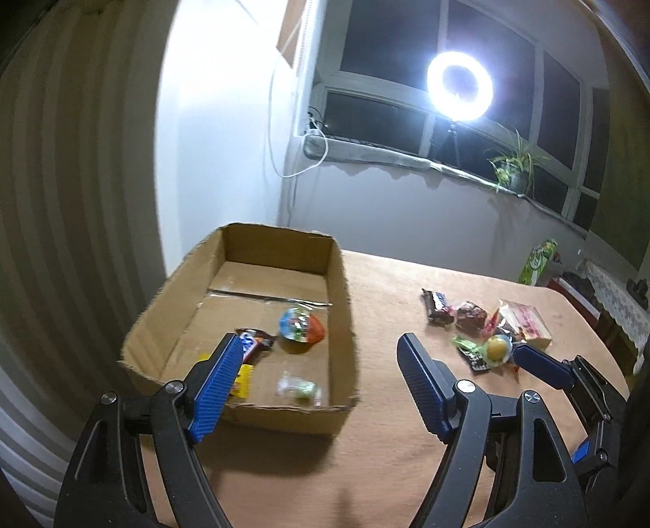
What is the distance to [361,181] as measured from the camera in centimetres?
78.3

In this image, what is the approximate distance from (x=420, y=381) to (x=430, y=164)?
831 mm

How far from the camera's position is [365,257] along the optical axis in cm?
44.6

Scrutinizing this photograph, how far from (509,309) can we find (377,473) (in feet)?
0.969

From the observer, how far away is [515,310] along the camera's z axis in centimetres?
28.9

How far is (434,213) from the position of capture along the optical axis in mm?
816

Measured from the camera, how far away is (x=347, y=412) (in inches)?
5.35

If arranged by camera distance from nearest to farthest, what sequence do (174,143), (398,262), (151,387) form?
(151,387) → (174,143) → (398,262)

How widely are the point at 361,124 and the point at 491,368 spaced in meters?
1.518

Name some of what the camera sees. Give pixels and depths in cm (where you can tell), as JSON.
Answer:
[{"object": "round foil egg", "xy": [300, 325], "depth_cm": 24.7}, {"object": "small clear-wrapped green candy", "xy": [298, 388]}, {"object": "bare tan table", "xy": [386, 414], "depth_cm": 19.0}, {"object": "cardboard box", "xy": [244, 309], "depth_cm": 28.1}, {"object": "yellow candy", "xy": [241, 379]}]

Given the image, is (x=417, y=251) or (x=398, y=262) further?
(x=417, y=251)

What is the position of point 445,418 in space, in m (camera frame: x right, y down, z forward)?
(0.040, 0.046, 0.062)

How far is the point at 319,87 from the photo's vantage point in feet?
3.907

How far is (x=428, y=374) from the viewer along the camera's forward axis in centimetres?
8.2

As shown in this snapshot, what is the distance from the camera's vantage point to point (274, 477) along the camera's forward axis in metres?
0.130

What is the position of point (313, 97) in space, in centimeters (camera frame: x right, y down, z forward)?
(-3.6, -102.0, 121.8)

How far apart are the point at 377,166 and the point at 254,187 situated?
1.504ft

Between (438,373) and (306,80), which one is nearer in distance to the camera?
(438,373)
